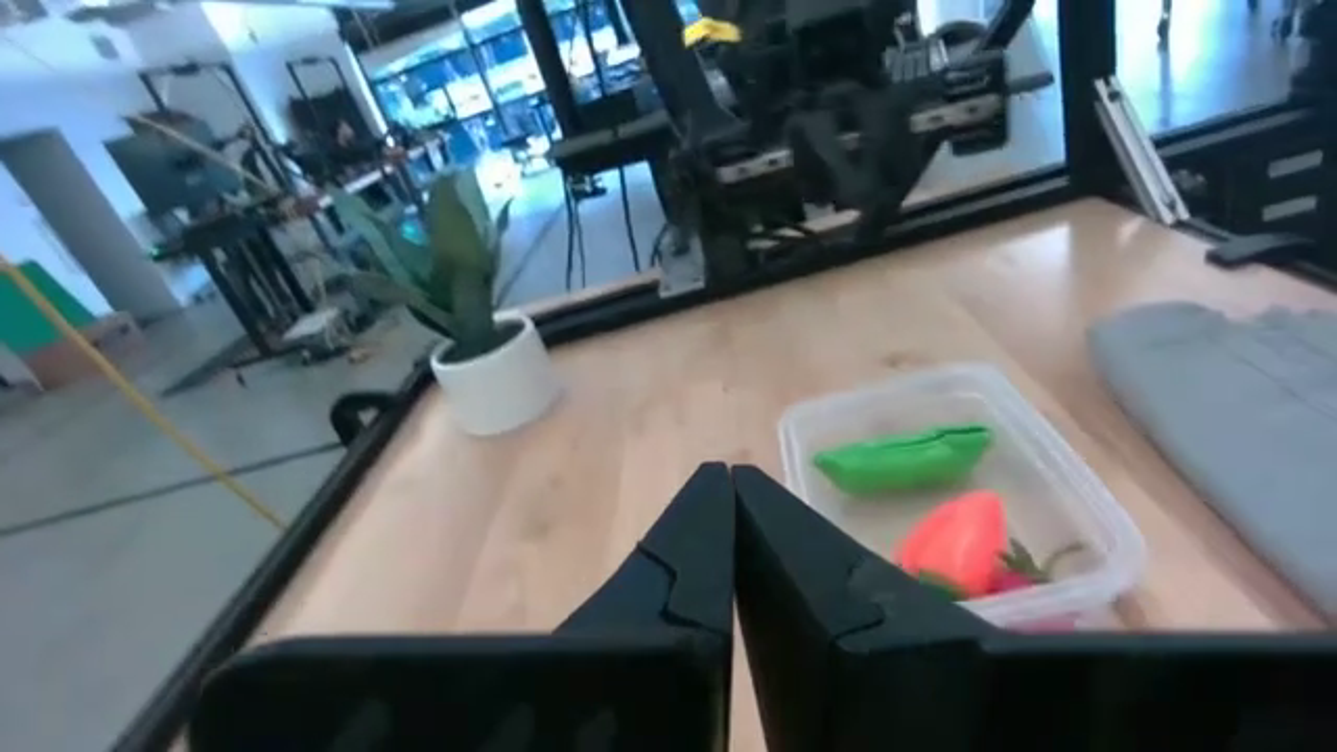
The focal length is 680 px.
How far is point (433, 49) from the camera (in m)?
4.150
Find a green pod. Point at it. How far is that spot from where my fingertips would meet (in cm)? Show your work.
Where the fingertips would meet: at (736, 500), depth: about 11.0 cm
Green pod: at (907, 460), depth: about 36.2 cm
Ahead = object depth - fingertip depth = 36.2 - 11.0 = 25.2 cm
Right of the fingertips: about 11.5 cm
Down from the fingertips: about 2.3 cm
Straight-line distance = sqrt(ahead^2 + right^2 + down^2) = sqrt(25.2^2 + 11.5^2 + 2.3^2) = 27.8 cm
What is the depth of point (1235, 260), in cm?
46.5
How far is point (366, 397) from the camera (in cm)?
68.3
